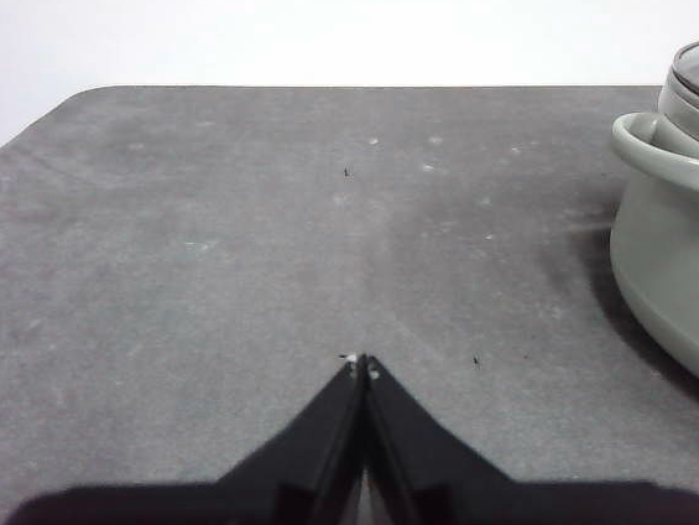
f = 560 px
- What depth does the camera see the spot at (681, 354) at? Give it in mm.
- From the lens, the spot at (681, 354) is about 274 millimetres away.
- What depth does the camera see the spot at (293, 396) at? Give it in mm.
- From the lens, the spot at (293, 396) is about 284 millimetres away.
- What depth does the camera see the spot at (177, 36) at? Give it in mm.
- From the lens, the spot at (177, 36) is about 706 millimetres away.
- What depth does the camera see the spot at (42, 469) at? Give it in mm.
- From the lens, the spot at (42, 469) is about 251 millimetres away.
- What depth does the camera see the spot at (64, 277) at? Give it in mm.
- From the lens, the spot at (64, 277) is about 373 millimetres away.
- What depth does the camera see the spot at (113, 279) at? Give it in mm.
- From the lens, the spot at (113, 279) is about 372 millimetres away.
